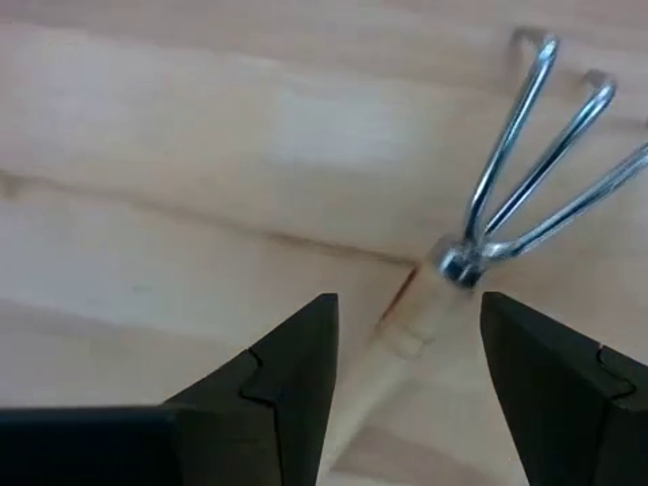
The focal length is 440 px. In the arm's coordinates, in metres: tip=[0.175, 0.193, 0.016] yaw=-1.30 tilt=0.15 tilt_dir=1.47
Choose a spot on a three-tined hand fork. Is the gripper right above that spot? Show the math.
Three-tined hand fork: at (438, 288)
Spot straight below the gripper: (422, 285)
Offset right in the picture ≈ 0.004 m
Offset up in the picture ≈ 0.000 m
Picture right, in the arm's axes = (cos(yaw), sin(yaw)) = (cos(-1.30), sin(-1.30)) = (0.267, -0.964)
Picture up, in the arm's axes = (-sin(yaw), cos(yaw)) = (0.964, 0.267)
Move = offset right * picture right + offset up * picture up = 0.004 * (0.267, -0.964) + 0.000 * (0.964, 0.267) = (0.001, -0.004) m
New position = tip + move = (0.175, 0.193) + (0.001, -0.004) = (0.176, 0.189) m
Length of the move = sqrt(0.001^2 + (-0.004)^2) = 0.004 m
Lined up (within 0.02 m)? 0.004 < 0.02, so yes
